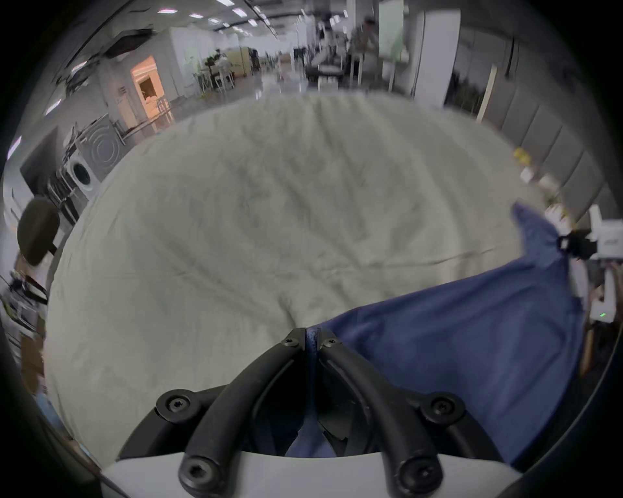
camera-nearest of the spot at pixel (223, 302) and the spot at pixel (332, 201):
the spot at pixel (223, 302)
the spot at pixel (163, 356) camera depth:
12.6 centimetres
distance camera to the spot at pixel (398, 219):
21.2 centimetres
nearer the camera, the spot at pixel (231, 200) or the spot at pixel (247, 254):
the spot at pixel (247, 254)
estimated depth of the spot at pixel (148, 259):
17.9 centimetres
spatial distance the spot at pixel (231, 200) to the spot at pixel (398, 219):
21.6 centimetres
